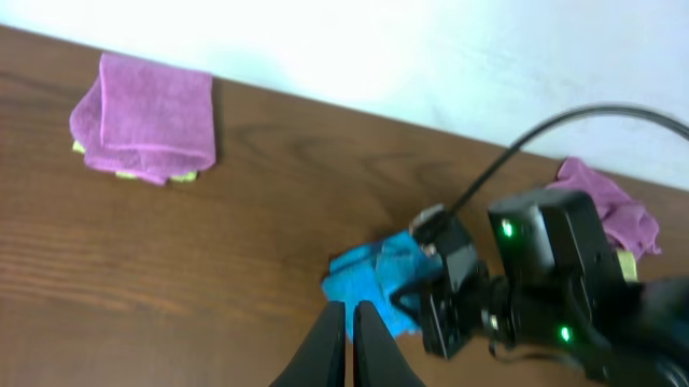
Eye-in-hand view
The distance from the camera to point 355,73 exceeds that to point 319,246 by 88 mm.
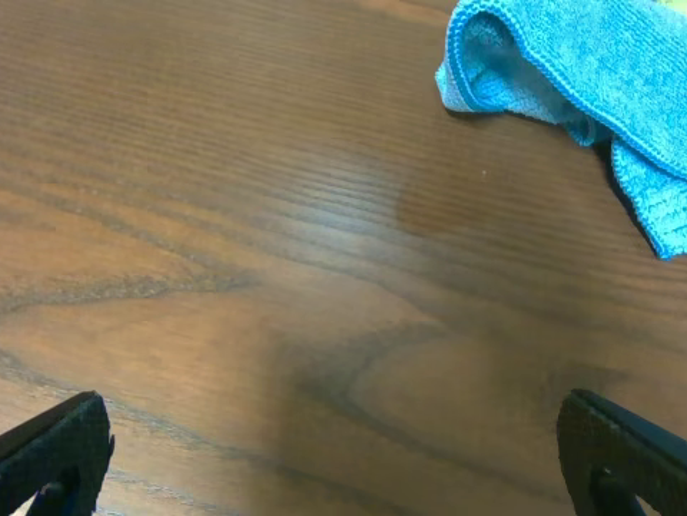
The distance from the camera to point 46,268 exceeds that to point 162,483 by 25 mm.
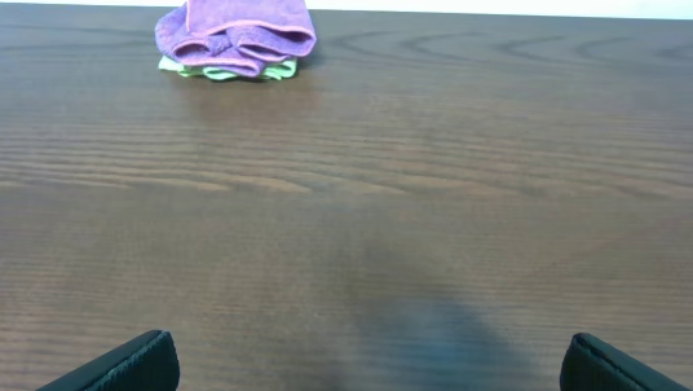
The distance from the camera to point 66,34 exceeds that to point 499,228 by 224 mm.
